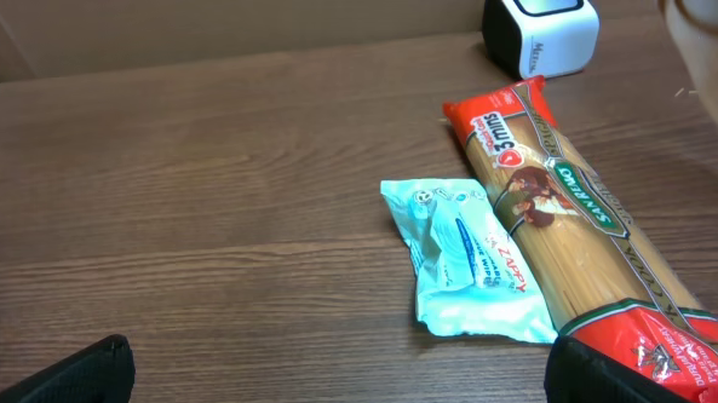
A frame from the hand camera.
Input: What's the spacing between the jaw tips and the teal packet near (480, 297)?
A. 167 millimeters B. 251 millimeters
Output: A. 167 millimeters
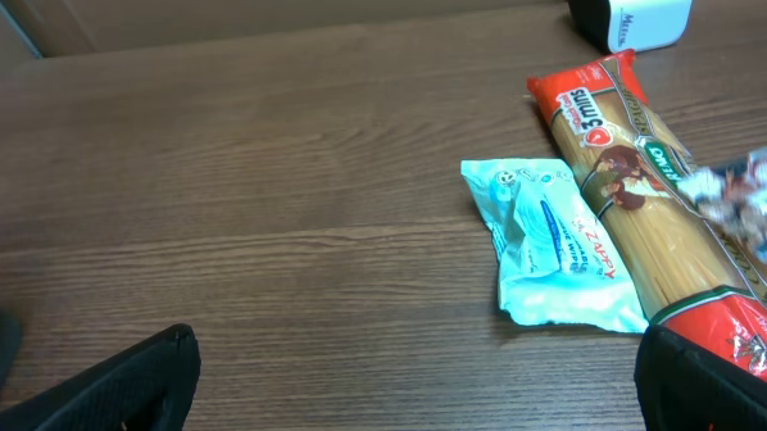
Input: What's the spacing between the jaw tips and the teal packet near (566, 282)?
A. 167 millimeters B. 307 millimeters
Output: A. 167 millimeters
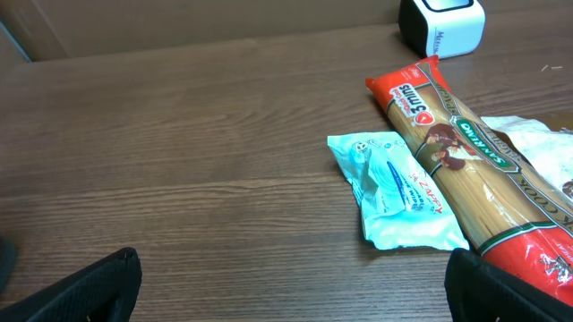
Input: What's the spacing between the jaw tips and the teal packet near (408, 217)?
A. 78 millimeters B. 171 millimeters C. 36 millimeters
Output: B. 171 millimeters
